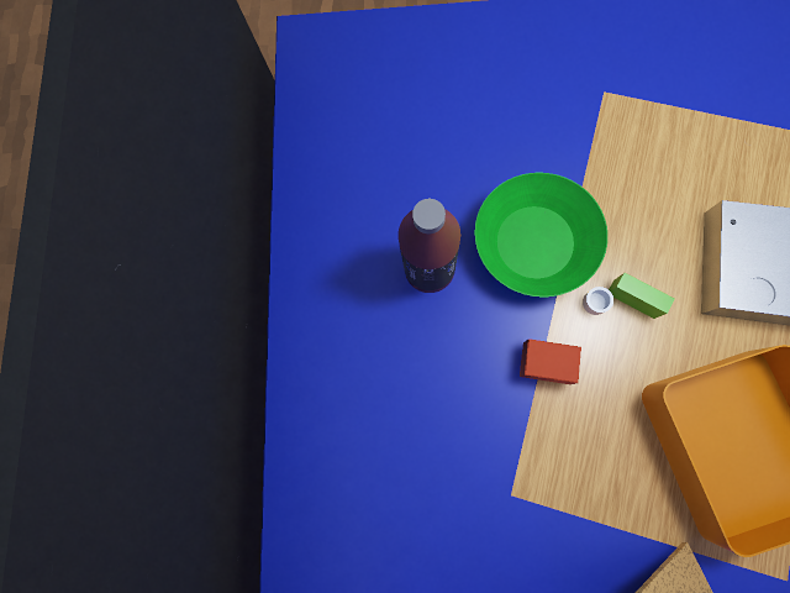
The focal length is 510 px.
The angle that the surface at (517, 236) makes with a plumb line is 90°.
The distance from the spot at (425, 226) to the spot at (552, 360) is 23.4 centimetres.
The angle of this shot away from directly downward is 13°.
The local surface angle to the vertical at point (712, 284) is 0°.
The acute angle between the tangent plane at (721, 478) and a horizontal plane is 0°.
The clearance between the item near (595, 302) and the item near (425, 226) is 16.0 centimetres.
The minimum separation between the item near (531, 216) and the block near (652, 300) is 2.8 centimetres.
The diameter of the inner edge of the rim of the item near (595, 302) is 2.4 centimetres.
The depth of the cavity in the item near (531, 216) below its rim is 3.3 centimetres.
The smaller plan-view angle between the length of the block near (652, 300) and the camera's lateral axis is 31°.
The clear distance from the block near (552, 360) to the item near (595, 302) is 5.0 centimetres.
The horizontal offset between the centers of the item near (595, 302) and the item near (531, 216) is 10.4 centimetres.
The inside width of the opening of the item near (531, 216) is 15.4 centimetres.
